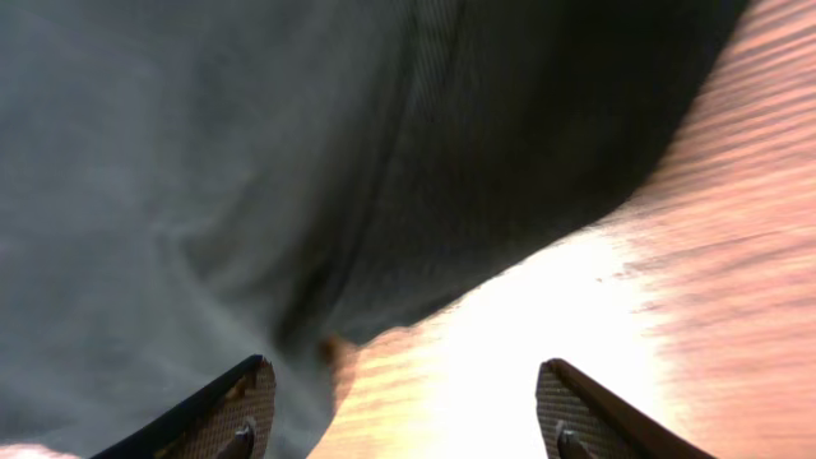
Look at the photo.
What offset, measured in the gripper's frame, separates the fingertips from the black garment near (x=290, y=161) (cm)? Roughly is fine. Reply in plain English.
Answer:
For the jaws to reach the black garment, they need to travel 3 cm to the left, 4 cm up and 4 cm forward.
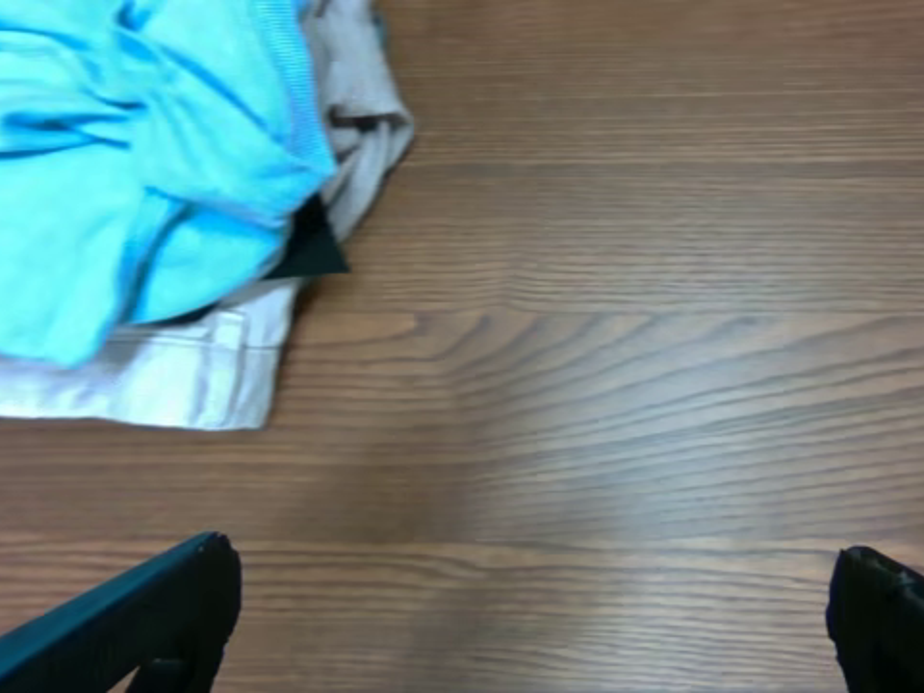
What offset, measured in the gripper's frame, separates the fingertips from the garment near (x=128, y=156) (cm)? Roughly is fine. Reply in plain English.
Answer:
For the jaws to reach the garment near (x=128, y=156), they need to travel 15 cm to the left, 4 cm up and 16 cm forward.
